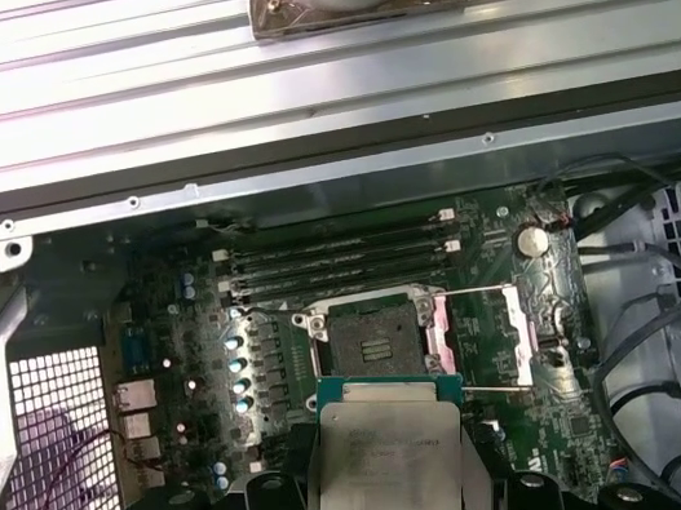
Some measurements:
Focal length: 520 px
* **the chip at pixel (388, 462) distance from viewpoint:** 0.15 m
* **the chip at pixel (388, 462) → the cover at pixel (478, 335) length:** 0.20 m
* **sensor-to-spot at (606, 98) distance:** 0.19 m
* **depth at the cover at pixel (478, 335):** 0.33 m
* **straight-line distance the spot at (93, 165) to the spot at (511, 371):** 0.33 m
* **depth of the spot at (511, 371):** 0.33 m
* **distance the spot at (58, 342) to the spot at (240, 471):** 0.14 m
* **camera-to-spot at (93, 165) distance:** 0.38 m
